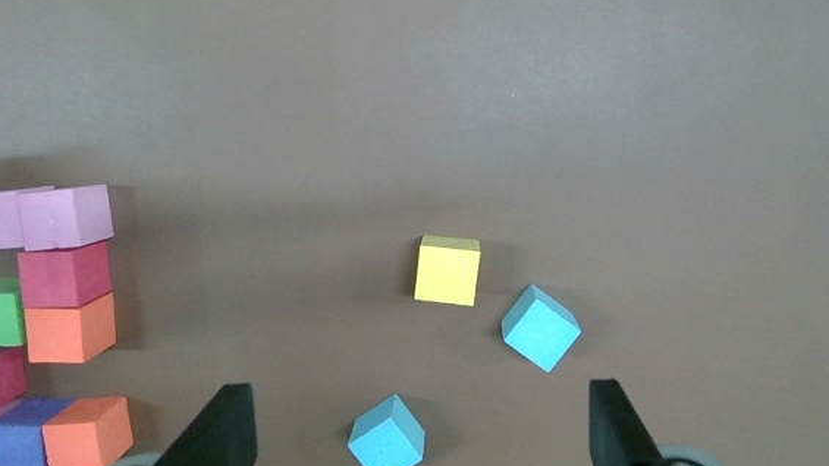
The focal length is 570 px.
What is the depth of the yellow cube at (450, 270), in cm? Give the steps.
Real span ≈ 6.1 cm
Opposite edges: (419, 267), (477, 273)
Apparent span = √((477 − 419)² + (273 − 267)²) = 58 px
Distance from the camera = focal length × real span ÷ apparent span = 570 × 6.1 ÷ 58 = 59.9 cm
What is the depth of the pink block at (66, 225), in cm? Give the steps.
Real span ≈ 5.9 cm
Opposite edges: (62, 190), (69, 247)
Apparent span = √((69 − 62)² + (247 − 190)²) = 57 px
Distance from the camera = focal length × real span ÷ apparent span = 570 × 5.9 ÷ 57 = 59.0 cm
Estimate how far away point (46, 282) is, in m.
0.587
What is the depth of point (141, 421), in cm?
67.7
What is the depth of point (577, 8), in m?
0.621
